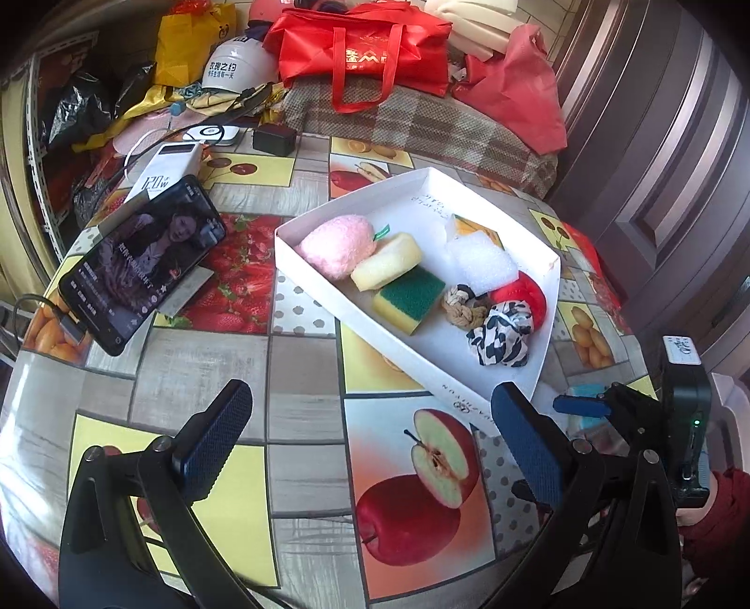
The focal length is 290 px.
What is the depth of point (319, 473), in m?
0.159
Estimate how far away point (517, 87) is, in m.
0.457
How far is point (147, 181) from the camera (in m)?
0.223
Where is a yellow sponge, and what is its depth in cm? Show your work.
Pixel: (387, 263)
Endpoints: (354, 282), (417, 242)
Size in pixels = √((417 − 354)² + (282 − 242)²) = 75 px
Physical size ≈ 5.8 cm
Distance from the camera = focal length × physical size ÷ size in pixels = 290 × 5.8 ÷ 75 = 22.4 cm
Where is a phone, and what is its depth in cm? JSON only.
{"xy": [141, 267], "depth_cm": 16.5}
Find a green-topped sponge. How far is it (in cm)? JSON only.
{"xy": [408, 300], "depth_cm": 23.1}
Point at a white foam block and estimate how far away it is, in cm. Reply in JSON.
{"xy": [483, 260], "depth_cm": 26.5}
